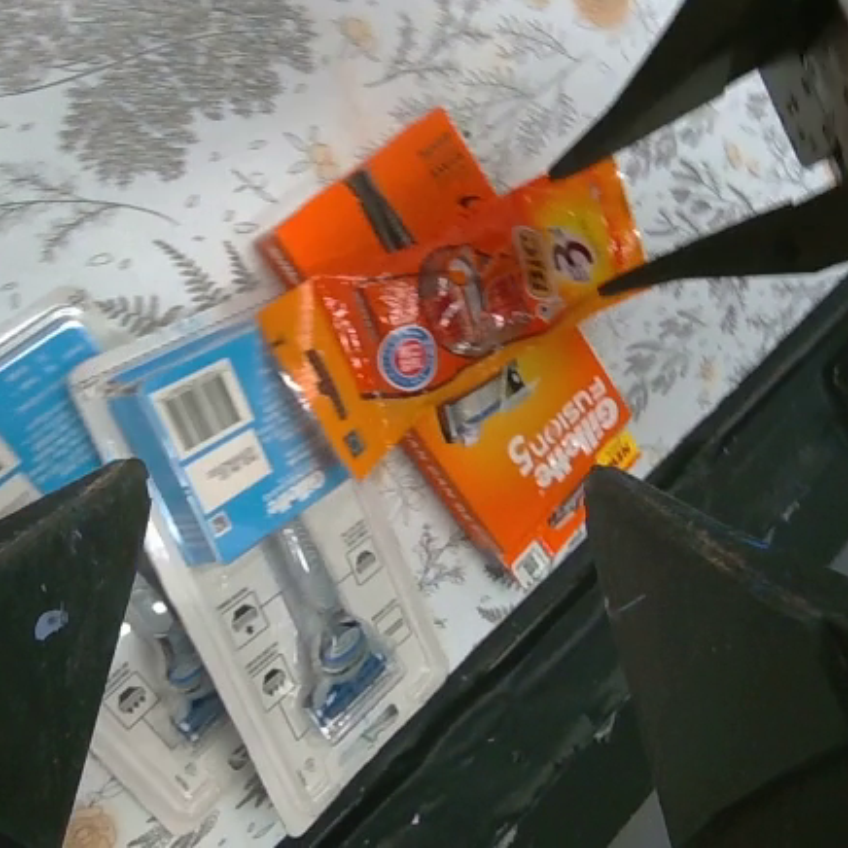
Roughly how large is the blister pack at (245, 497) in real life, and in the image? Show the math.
Physical size ≈ 19.6 cm
Edge pixels: (161, 334), (375, 749)
Size in the image = sqrt((375 - 161)^2 + (749 - 334)^2) = 467 px
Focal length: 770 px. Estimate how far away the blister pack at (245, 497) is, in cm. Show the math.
Distance from the camera = focal length * physical size / size in the image = 770 * 19.6 / 467 = 32.3 cm
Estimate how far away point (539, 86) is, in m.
0.384
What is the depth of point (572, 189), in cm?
33.8
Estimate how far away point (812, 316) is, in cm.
48.2
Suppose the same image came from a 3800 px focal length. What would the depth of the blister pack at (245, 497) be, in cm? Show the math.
Distance from the camera = focal length * physical size / size in the image = 3800 * 19.6 / 467 = 159.5 cm
